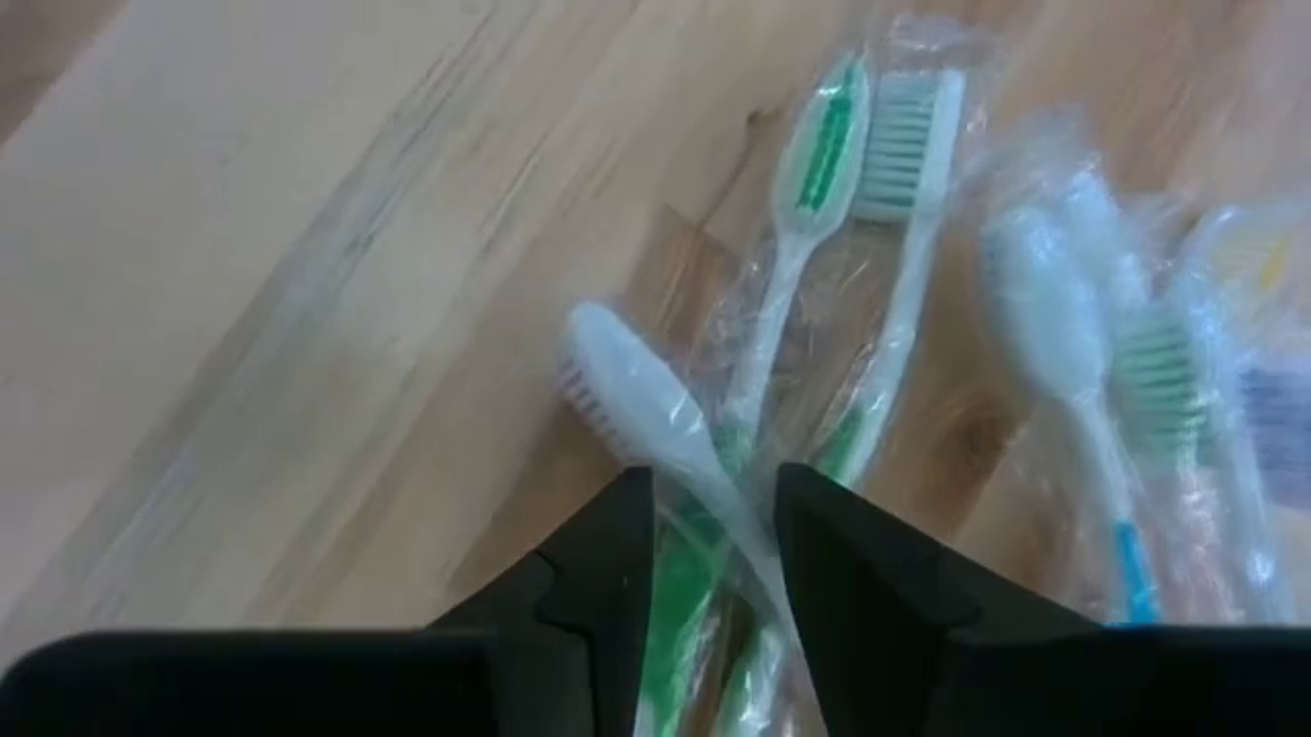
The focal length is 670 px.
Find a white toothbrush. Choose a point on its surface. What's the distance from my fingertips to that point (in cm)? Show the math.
Where the fingertips would meet: pixel (721, 490), depth ≈ 11.0 cm
White toothbrush: pixel (816, 177), depth ≈ 11.8 cm
Forward = object depth - fingertip depth = 11.8 - 11.0 = 0.8 cm
Right of the fingertips ≈ 1.8 cm
Down from the fingertips ≈ -5.4 cm
Total distance = sqrt(forward^2 + right^2 + down^2) = sqrt(0.8^2 + 1.8^2 + (-5.4)^2) = 5.7 cm
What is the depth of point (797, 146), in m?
0.122
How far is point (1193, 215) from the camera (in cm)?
13.9
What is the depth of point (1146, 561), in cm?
12.6
